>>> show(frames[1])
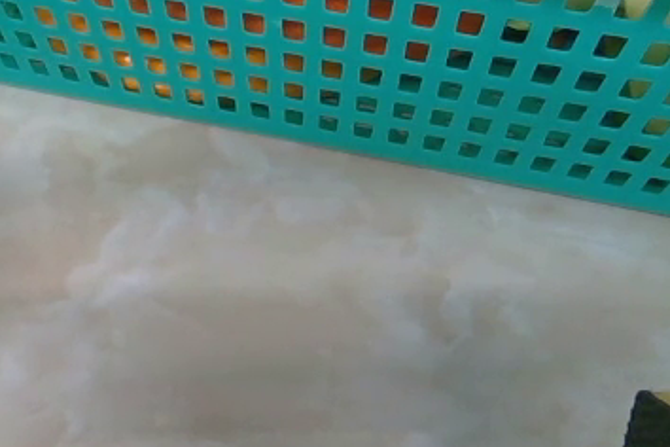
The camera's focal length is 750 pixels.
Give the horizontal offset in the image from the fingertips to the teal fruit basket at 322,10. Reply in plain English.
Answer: Just about 14 millimeters right.
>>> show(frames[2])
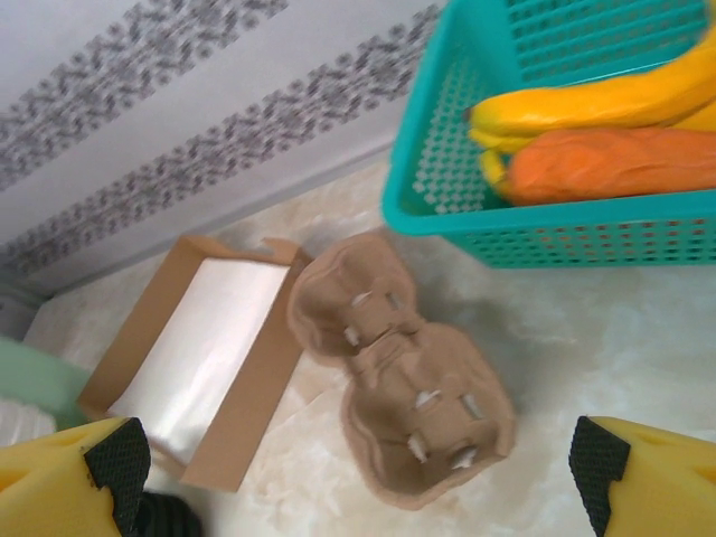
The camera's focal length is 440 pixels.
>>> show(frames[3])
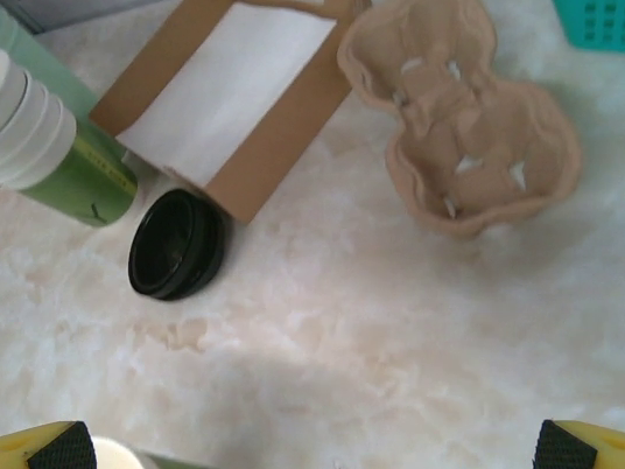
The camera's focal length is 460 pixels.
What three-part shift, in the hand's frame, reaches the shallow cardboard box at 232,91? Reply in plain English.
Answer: It needs 76 millimeters left, 37 millimeters up and 401 millimeters forward.
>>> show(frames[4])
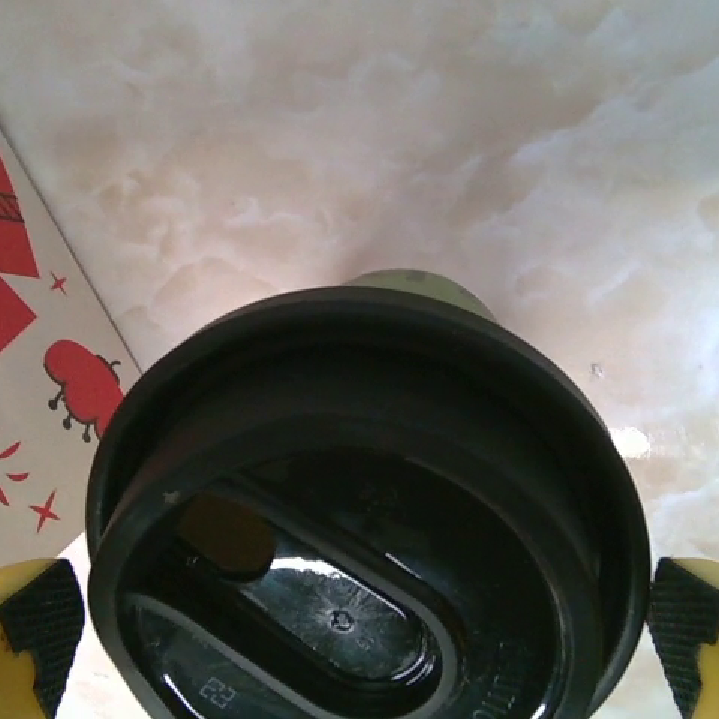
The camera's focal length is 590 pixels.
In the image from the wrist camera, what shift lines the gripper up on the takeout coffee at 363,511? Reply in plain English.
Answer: Shift it 1 millimeter left and 16 millimeters up.
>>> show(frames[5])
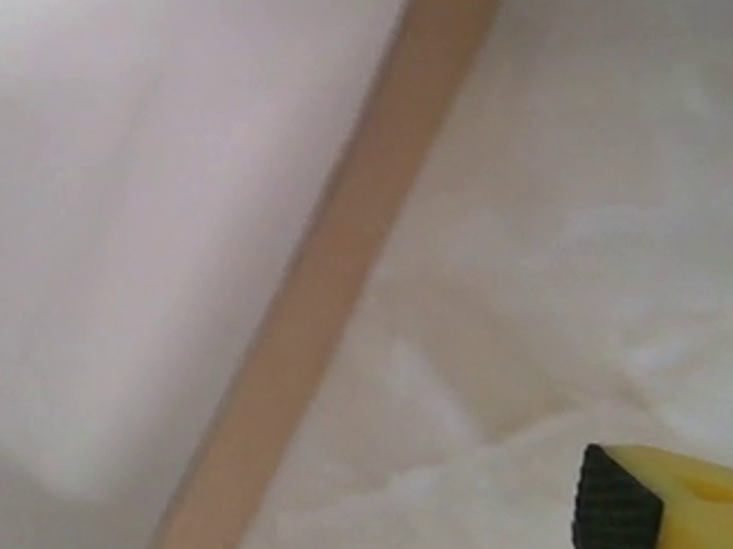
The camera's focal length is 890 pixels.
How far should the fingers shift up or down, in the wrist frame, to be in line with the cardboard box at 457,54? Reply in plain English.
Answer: 18 millimeters up.
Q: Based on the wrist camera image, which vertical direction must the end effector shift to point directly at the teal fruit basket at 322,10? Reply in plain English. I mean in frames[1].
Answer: Go up to aim at the teal fruit basket at 322,10.
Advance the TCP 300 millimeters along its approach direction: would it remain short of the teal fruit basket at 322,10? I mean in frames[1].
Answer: no
